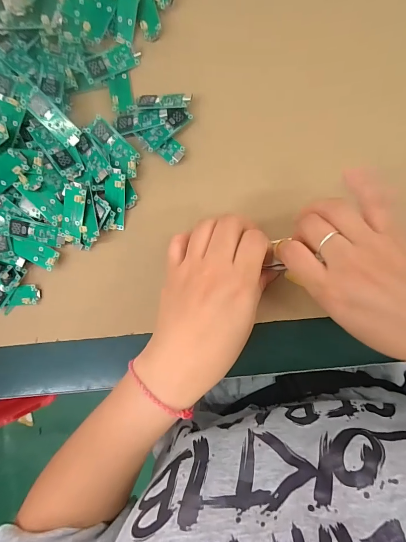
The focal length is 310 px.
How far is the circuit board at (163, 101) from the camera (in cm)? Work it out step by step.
Edge pixels: (134, 102), (191, 100)
Actual size ≈ 4.8 cm
Size in the image = √((191 − 134)² + (102 − 100)²) = 57 px
Depth = focal length × actual size / size in the image = 310 × 4.8 / 57 = 26.1 cm
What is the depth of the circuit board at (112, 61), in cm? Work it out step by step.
Edge pixels: (87, 75), (140, 53)
Actual size ≈ 4.8 cm
Size in the image = √((140 − 87)² + (75 − 53)²) = 57 px
Depth = focal length × actual size / size in the image = 310 × 4.8 / 57 = 26.1 cm
